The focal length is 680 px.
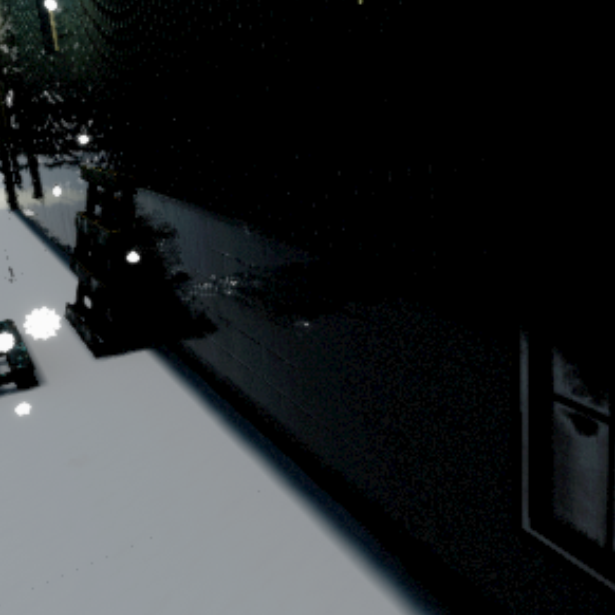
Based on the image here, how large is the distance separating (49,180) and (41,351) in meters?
6.20

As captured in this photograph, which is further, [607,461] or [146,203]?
[146,203]

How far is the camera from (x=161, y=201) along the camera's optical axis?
688 centimetres

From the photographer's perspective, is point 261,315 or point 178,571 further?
point 261,315

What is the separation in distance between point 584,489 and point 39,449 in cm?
454

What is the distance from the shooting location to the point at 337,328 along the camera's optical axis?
4.04 metres

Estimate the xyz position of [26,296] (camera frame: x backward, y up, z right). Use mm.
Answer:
(-10627, 217, -3900)

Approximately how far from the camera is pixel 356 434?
412cm

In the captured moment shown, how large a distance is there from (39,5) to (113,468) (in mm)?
8022

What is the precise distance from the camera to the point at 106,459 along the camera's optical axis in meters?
5.58

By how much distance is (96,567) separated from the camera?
170 inches

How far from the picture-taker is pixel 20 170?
686 inches

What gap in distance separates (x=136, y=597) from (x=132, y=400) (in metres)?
2.74

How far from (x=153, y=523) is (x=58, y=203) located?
9.59 metres

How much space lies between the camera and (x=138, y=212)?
307 inches

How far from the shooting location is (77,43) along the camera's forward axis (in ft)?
29.0

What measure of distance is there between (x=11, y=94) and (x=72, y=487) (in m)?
13.1

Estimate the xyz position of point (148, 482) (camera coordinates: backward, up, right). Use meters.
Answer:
(-5.16, -1.21, -1.05)

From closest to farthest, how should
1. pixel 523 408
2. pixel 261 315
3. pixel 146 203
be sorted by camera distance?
1. pixel 523 408
2. pixel 261 315
3. pixel 146 203

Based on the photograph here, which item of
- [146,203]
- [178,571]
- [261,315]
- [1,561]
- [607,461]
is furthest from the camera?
[146,203]

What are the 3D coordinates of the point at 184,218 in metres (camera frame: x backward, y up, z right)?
(-6.31, 0.82, -1.03)

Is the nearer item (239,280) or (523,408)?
(523,408)

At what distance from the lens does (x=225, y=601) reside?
153 inches
